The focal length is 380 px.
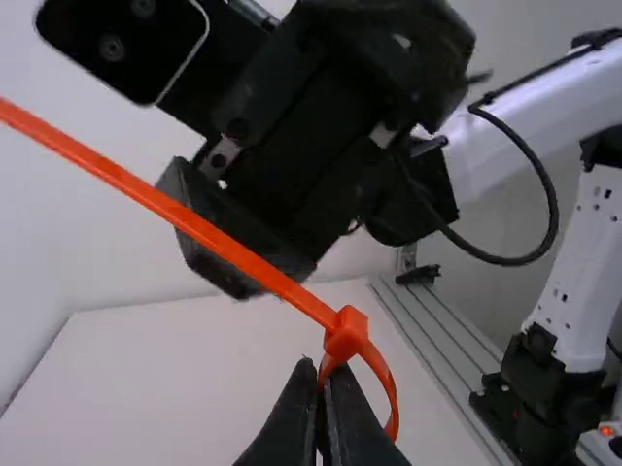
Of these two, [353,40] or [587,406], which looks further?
[587,406]

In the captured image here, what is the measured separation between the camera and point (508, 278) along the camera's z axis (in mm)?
1024

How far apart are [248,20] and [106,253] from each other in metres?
0.806

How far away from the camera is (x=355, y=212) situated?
15.7 centimetres

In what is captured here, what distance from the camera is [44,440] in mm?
534

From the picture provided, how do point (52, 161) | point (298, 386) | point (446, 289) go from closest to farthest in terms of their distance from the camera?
point (298, 386)
point (52, 161)
point (446, 289)

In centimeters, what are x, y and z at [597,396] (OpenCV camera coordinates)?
(28.4, 16.4, 38.4)

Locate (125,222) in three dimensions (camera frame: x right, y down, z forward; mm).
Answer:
(-408, -29, 795)

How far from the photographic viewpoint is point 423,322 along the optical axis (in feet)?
2.393

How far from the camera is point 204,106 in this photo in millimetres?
153

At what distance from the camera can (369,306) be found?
0.838 m

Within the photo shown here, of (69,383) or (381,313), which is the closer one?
(69,383)

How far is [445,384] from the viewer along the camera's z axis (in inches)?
23.19

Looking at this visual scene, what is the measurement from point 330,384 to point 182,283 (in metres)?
0.865

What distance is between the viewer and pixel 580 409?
0.376m

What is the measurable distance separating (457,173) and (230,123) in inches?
6.74

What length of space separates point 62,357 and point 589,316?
0.824m
